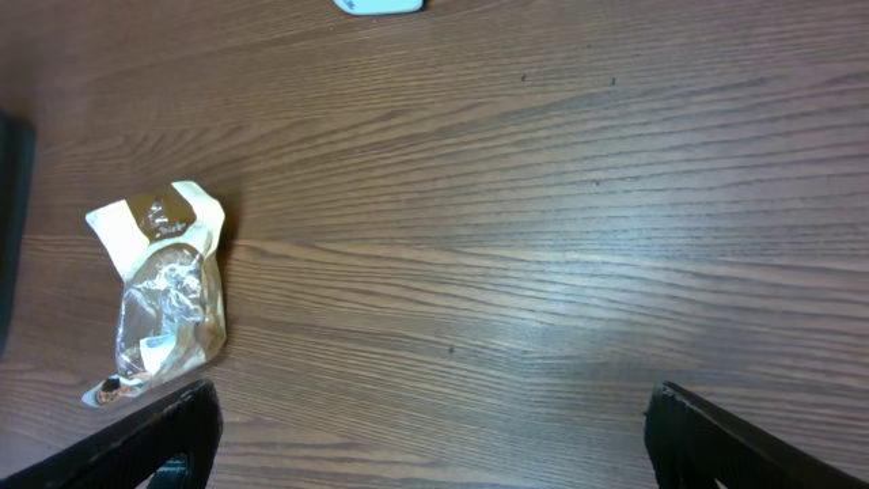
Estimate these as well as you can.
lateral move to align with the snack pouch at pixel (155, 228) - left by 10.7 inches
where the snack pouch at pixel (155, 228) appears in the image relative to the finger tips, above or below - above
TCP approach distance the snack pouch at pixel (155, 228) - 12.7 inches
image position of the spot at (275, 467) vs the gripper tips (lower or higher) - lower
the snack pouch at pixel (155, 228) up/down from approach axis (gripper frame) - down by 3.7 inches
